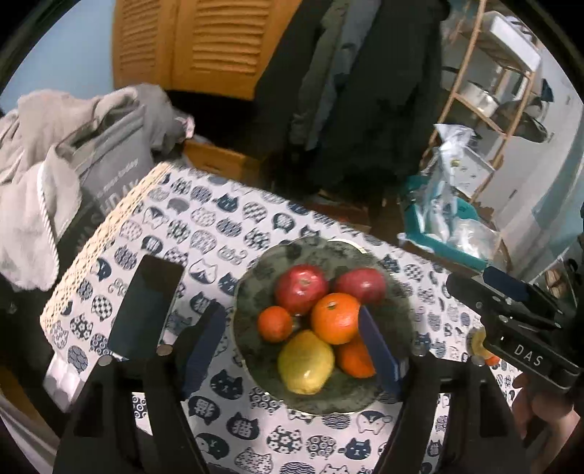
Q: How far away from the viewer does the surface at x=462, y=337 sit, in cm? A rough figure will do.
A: About 32 cm.
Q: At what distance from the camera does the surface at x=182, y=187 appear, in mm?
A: I'd say 372 mm.
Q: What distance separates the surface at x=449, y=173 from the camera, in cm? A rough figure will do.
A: Its depth is about 43 cm.
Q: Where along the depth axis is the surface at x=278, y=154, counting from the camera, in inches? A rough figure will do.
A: Somewhere near 22 in.
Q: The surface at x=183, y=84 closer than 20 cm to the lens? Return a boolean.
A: false
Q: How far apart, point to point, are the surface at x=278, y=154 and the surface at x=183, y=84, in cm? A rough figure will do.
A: About 43 cm apart.
